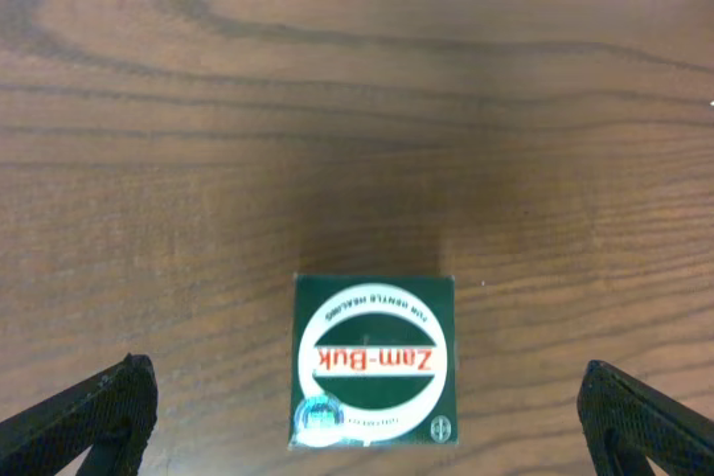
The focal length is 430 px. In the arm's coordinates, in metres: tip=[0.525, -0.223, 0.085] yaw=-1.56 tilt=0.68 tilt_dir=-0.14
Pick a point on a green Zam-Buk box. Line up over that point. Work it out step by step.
Green Zam-Buk box: at (374, 329)
Where the gripper would land: (345, 374)
Gap right in the picture ≈ 0.010 m
Gap up in the picture ≈ 0.015 m
Picture right, in the arm's axes = (cos(yaw), sin(yaw)) = (cos(-1.56), sin(-1.56)) = (0.011, -1.000)
Picture up, in the arm's axes = (-sin(yaw), cos(yaw)) = (1.000, 0.011)
Move = gap right × picture right + gap up × picture up = 0.010 × (0.011, -1.000) + 0.015 × (1.000, 0.011) = (0.015, -0.010) m
Goal = tip + move = (0.525, -0.223) + (0.015, -0.010) = (0.540, -0.233) m
Distance to move = √(0.015² + (-0.010)²) = 0.018 m
Lined up before moving (within 0.02 m)? 0.018 < 0.02, so yes
